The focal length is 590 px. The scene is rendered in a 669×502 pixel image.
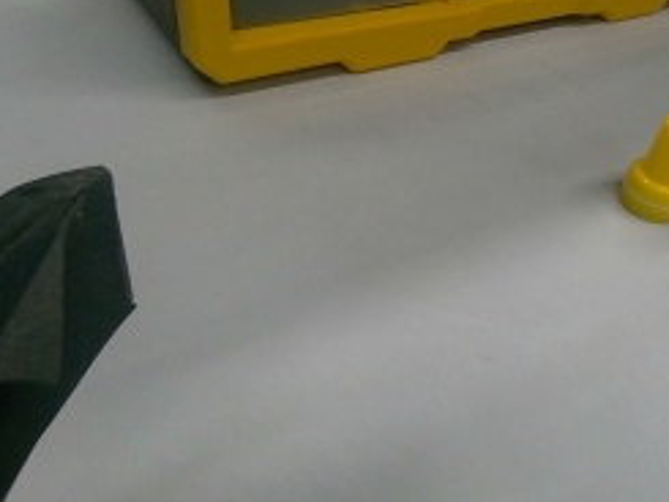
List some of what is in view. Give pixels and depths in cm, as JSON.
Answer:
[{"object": "peg", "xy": [667, 170], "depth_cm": 21.2}]

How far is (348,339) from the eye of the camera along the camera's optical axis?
0.177 meters

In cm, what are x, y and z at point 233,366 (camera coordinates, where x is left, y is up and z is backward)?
(2.7, -3.2, -16.9)

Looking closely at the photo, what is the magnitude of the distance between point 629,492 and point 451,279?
81 mm

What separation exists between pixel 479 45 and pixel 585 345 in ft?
0.687

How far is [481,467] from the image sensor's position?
149 mm

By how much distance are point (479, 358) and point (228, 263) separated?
3.36 inches

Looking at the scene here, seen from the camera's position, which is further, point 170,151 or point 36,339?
point 170,151

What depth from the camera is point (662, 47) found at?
1.124ft

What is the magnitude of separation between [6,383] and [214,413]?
9.8 cm

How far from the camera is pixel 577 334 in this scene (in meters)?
0.182

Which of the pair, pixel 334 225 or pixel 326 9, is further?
pixel 326 9

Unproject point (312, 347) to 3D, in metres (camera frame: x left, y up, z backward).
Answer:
(0.006, -0.028, -0.174)

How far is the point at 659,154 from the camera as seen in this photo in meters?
0.211

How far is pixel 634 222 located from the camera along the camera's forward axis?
0.730 ft

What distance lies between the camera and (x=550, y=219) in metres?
0.221

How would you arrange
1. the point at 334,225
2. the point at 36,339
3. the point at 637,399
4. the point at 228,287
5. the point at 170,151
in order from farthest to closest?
1. the point at 170,151
2. the point at 334,225
3. the point at 228,287
4. the point at 637,399
5. the point at 36,339

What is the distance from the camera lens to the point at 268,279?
193 mm
